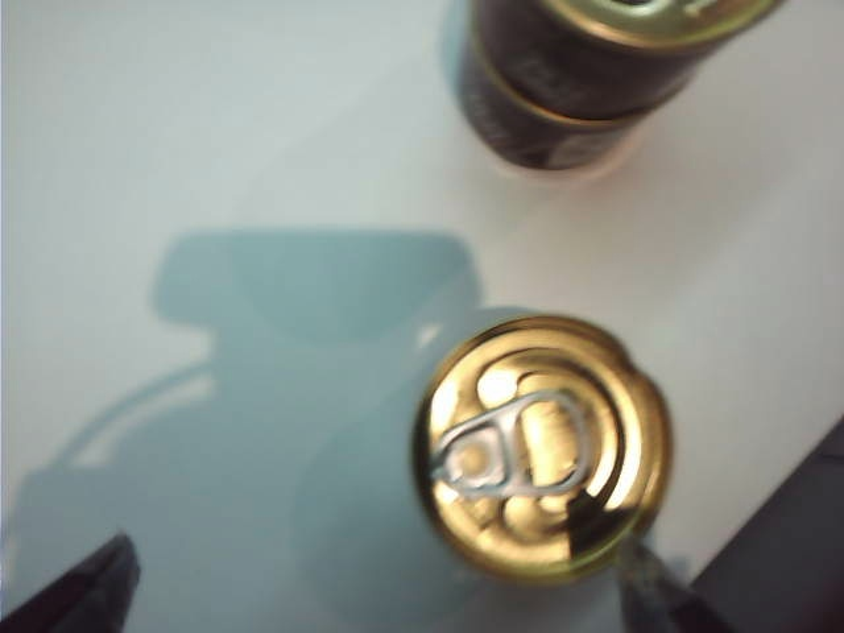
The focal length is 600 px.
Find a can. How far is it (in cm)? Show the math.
Pixel: (543, 434)
Opposite edges: (446, 539), (631, 361)
Size in the image = sqrt((631 - 446)^2 + (539 - 361)^2) = 257 px
Physical size ≈ 5.3 cm
Distance = focal length * physical size / size in the image = 600 * 5.3 / 257 = 12.4 cm
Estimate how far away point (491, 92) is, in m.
0.135
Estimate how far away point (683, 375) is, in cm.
16.3
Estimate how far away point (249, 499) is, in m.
0.157
